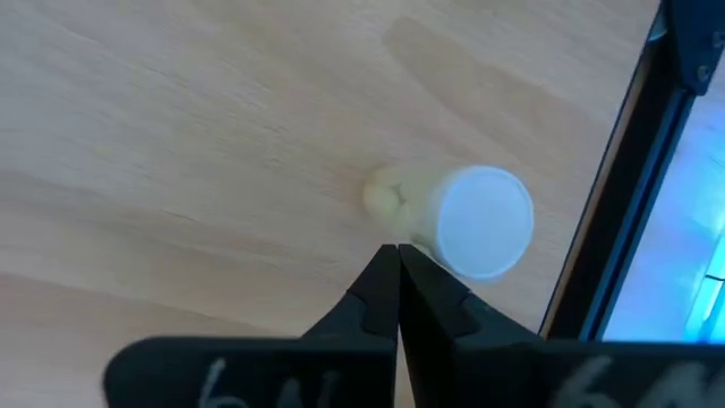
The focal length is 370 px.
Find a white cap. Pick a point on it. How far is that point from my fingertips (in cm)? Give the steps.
Where the fingertips would meet: at (396, 266), depth ~ 10.9 cm
White cap: at (484, 222), depth ~ 10.0 cm
Forward = object depth - fingertip depth = 10.0 - 10.9 = -0.9 cm
Right of the fingertips ~ 2.3 cm
Down from the fingertips ~ -1.3 cm
Distance = sqrt(forward**2 + right**2 + down**2) = sqrt((-0.9)**2 + 2.3**2 + (-1.3)**2) = 2.8 cm
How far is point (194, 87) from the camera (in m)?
0.118
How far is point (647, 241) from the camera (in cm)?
23.3
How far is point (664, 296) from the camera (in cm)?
24.4
